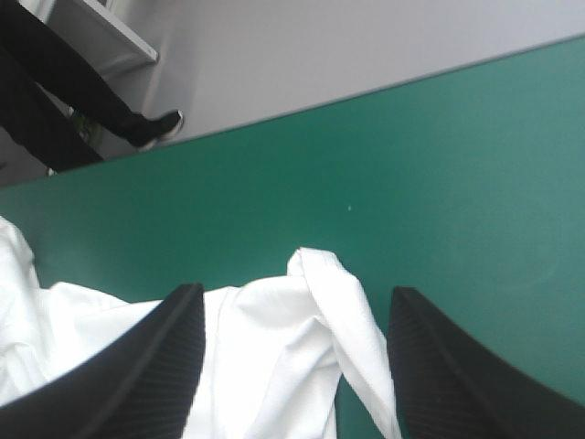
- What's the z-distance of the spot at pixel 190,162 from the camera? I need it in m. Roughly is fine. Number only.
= 0.47
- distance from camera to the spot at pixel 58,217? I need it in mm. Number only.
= 571
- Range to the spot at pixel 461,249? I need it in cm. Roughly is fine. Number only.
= 28
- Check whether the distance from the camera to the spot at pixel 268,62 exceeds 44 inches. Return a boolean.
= true
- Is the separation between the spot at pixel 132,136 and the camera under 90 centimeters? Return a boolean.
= false
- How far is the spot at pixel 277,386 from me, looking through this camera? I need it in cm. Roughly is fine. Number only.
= 28
